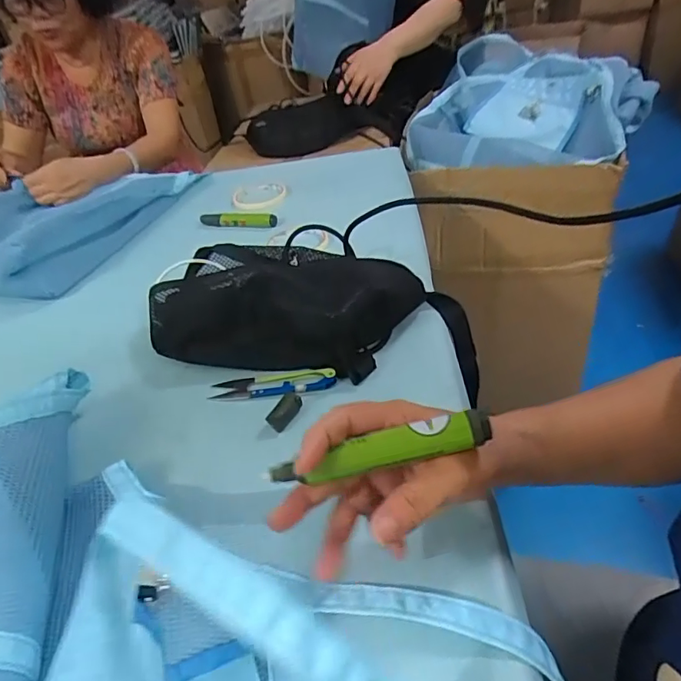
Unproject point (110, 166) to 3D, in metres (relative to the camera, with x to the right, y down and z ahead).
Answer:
(-0.428, -0.324, 0.940)

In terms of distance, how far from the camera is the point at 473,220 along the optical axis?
923mm

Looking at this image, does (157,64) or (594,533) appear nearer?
(594,533)

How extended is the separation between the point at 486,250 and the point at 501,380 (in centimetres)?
47.0

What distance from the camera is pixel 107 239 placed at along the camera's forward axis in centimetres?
74.0

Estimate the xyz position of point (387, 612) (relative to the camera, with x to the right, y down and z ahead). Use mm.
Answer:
(27, 155, 298)

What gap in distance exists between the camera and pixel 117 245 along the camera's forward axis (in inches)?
29.04

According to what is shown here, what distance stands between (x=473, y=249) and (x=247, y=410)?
651 millimetres

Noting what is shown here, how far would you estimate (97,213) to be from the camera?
0.775 meters

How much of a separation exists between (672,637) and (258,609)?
203mm

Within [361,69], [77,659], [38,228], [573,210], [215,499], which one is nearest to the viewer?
[77,659]

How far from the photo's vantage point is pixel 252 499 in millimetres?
387

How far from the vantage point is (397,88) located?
1112mm

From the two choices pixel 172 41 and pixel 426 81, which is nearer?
pixel 426 81

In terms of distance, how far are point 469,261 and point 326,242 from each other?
0.422 m

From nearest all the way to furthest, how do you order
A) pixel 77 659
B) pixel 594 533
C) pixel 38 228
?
1. pixel 77 659
2. pixel 594 533
3. pixel 38 228

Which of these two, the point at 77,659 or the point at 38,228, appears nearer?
the point at 77,659

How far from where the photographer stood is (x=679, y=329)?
1456mm

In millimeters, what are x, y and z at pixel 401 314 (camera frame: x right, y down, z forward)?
(59, -25, 492)

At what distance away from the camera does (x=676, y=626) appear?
9.94 inches

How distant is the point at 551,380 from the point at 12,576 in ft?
4.121

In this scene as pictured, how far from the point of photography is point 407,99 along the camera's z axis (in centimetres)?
116.5

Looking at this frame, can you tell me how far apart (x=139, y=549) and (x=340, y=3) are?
1.484 m
